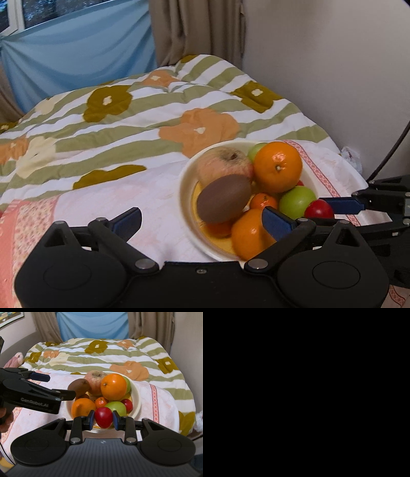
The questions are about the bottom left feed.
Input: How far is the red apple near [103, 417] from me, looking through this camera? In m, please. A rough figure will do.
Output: Roughly 0.13 meters.
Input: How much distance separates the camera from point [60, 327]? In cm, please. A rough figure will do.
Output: Depth: 127 centimeters.
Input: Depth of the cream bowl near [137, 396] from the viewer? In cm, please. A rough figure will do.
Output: Approximately 23 centimeters.
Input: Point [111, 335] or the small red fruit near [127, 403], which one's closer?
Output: The small red fruit near [127, 403] is nearer.
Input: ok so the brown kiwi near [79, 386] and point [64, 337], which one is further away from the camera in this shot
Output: Point [64, 337], I'd say.
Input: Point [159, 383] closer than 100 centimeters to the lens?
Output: Yep
